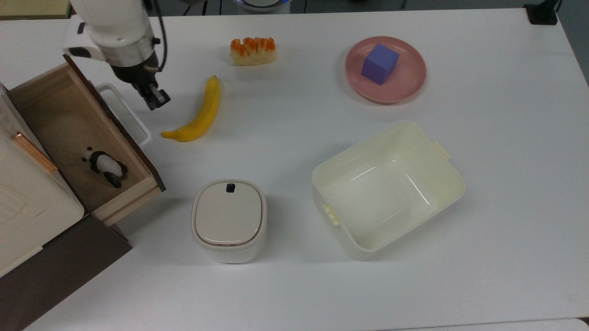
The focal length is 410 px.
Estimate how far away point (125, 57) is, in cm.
59.9
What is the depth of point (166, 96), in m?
0.711
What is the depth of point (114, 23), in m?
0.536
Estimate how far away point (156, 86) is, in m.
0.702
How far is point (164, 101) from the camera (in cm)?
71.1
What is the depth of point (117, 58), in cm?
60.0
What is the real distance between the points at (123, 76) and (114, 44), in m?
0.089
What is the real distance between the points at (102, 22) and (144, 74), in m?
0.137
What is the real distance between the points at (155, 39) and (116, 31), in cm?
7.9
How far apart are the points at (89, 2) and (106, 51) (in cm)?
9.8
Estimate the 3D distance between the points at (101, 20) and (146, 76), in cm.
14.7
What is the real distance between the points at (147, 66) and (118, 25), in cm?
11.2
